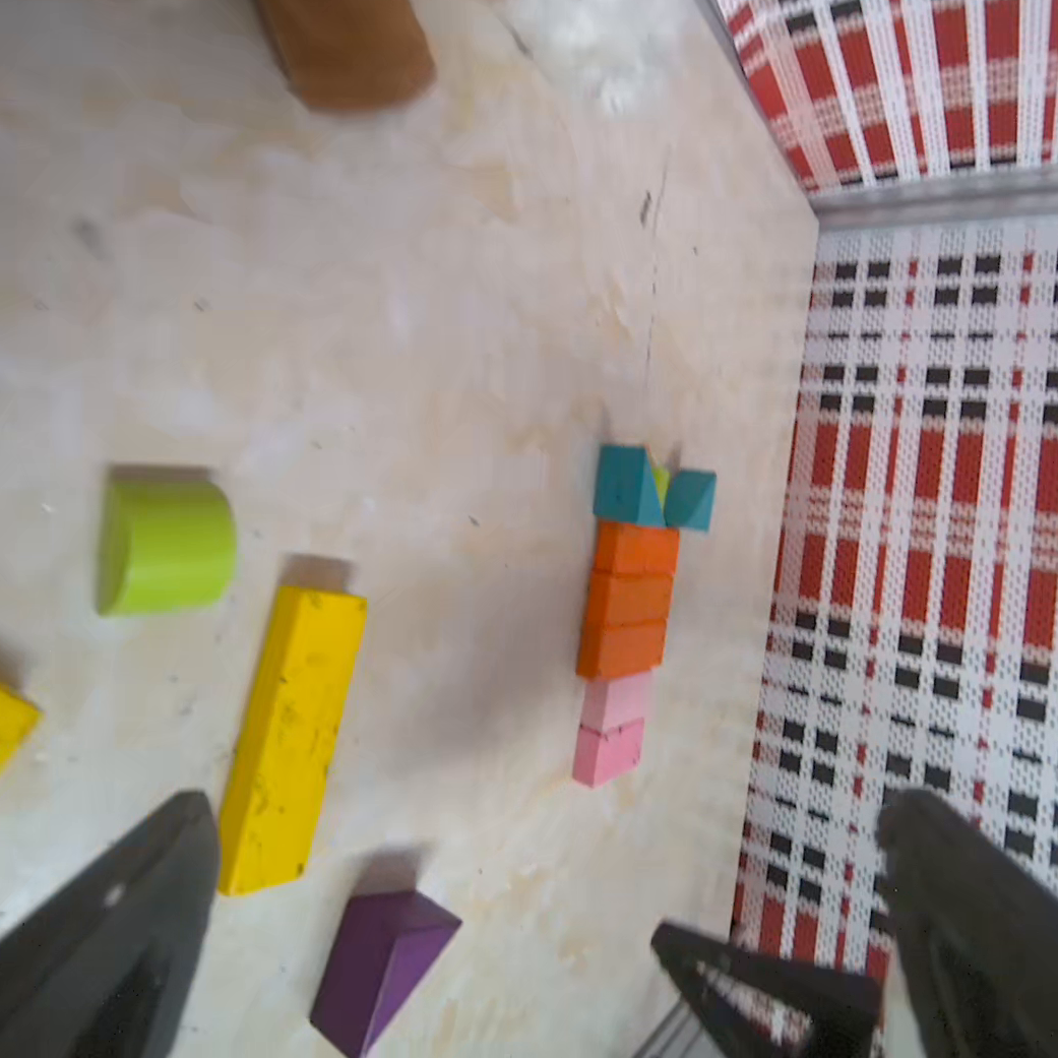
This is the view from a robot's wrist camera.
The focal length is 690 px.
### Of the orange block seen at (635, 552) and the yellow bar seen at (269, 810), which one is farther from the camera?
The orange block

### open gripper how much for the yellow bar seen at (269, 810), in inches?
1.2 in

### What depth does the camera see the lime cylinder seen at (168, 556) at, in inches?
7.3 in

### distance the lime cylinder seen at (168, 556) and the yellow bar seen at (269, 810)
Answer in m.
0.090 m

